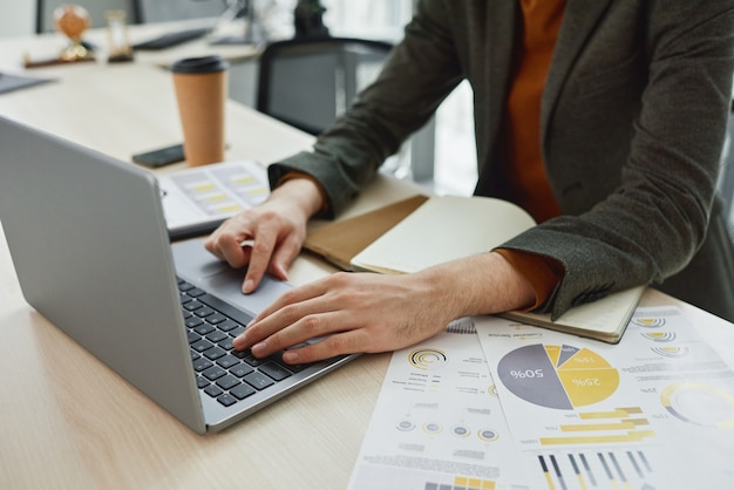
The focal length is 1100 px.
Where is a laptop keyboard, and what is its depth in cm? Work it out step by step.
Location: (219, 351)
Endpoints: (178, 279), (257, 392)
Apparent size = √((257 - 178)² + (392 - 279)²) = 138 px
Actual size ≈ 12.2 cm
Depth = focal length · actual size / apparent size = 1100 · 12.2 / 138 = 97.2 cm
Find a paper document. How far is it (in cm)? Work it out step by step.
Location: (210, 195)
Endpoints: (164, 212), (266, 175)
Apparent size = √((266 - 164)² + (212 - 175)²) = 109 px
Actual size ≈ 13.1 cm
Depth = focal length · actual size / apparent size = 1100 · 13.1 / 109 = 132.2 cm
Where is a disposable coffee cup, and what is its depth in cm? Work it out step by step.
Location: (202, 107)
Endpoints: (198, 58), (204, 164)
Apparent size = √((204 - 198)² + (164 - 58)²) = 106 px
Actual size ≈ 13.9 cm
Depth = focal length · actual size / apparent size = 1100 · 13.9 / 106 = 144.2 cm
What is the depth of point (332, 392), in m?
0.95
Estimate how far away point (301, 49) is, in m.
1.88
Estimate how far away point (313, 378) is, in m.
0.96
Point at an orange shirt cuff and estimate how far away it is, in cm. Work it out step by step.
Location: (535, 273)
Endpoints: (496, 249), (552, 291)
Apparent size = √((552 - 496)² + (291 - 249)²) = 70 px
Actual size ≈ 6.7 cm
Depth = focal length · actual size / apparent size = 1100 · 6.7 / 70 = 105.3 cm
